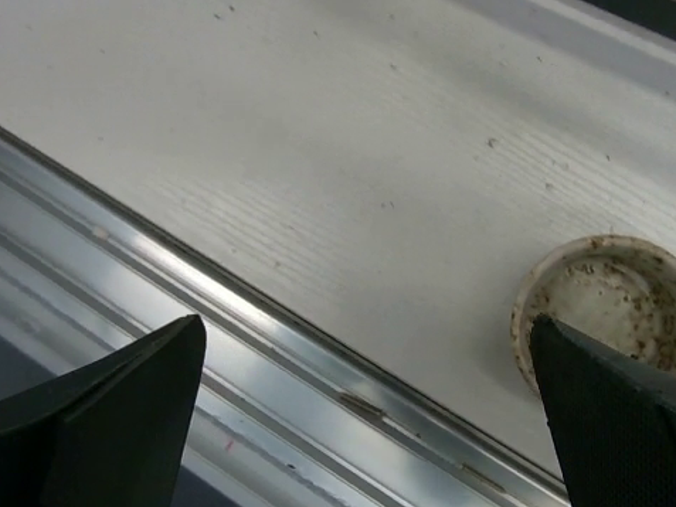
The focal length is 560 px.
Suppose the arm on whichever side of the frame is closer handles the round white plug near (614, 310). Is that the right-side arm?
yes
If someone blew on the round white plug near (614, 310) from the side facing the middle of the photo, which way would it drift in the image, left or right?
right
